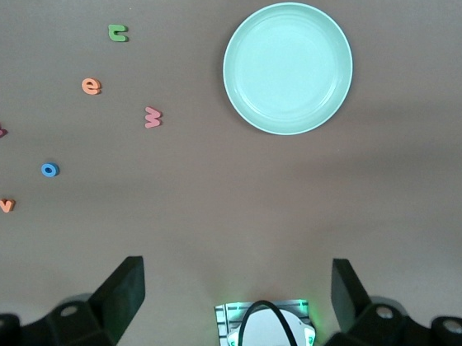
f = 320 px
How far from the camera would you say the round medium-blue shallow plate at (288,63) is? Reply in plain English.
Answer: In camera coordinates, the round medium-blue shallow plate at (288,63) has a depth of 500 millimeters.
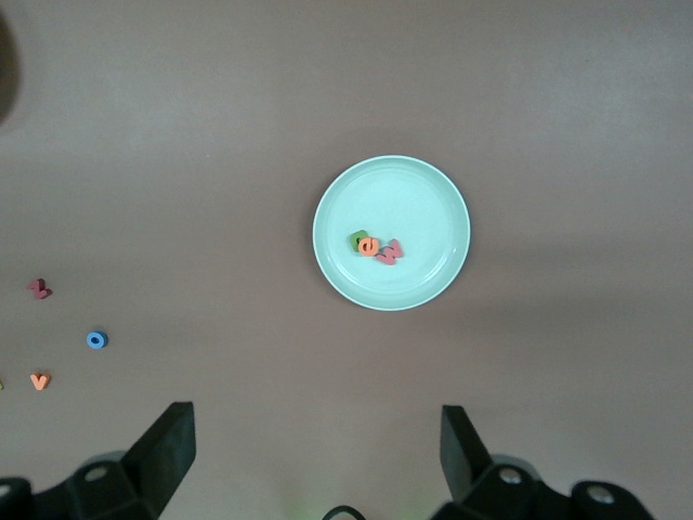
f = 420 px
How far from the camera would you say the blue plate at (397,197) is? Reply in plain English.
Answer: In camera coordinates, the blue plate at (397,197) has a depth of 534 millimeters.
